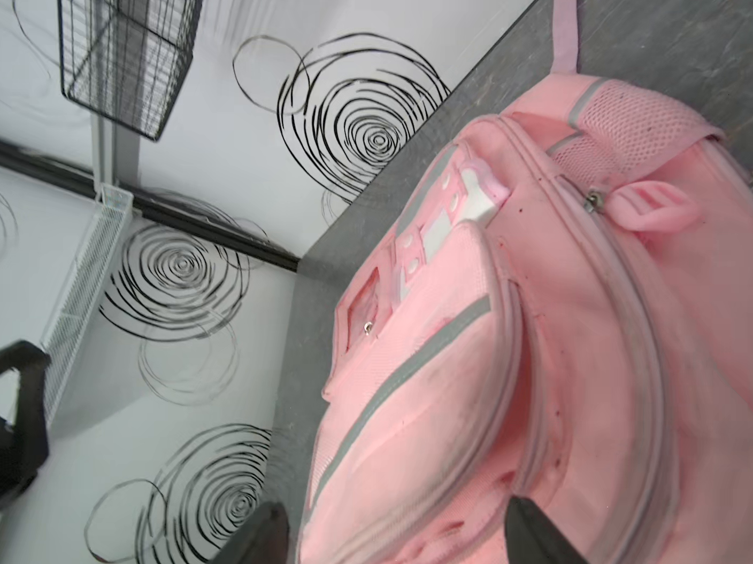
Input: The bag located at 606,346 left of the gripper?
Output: no
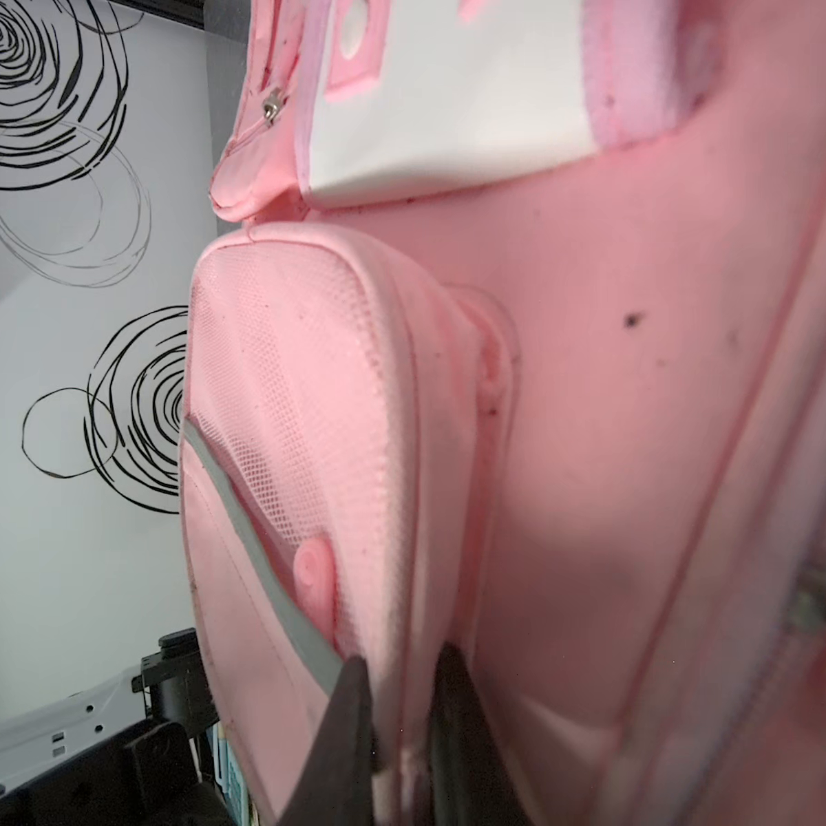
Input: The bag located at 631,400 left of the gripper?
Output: no
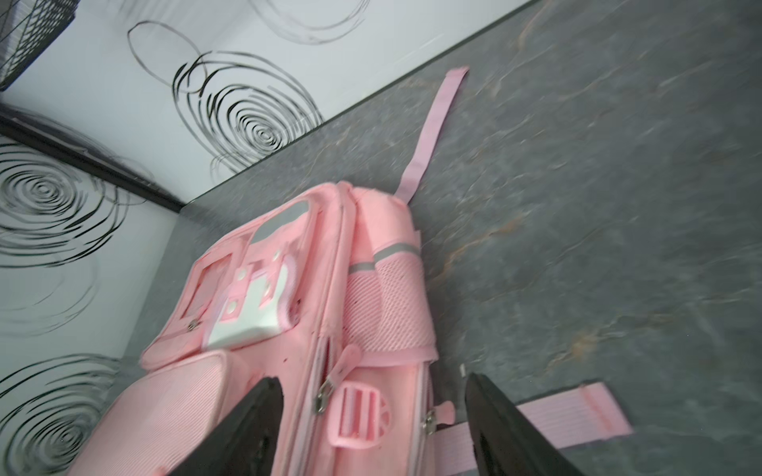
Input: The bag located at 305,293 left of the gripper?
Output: yes
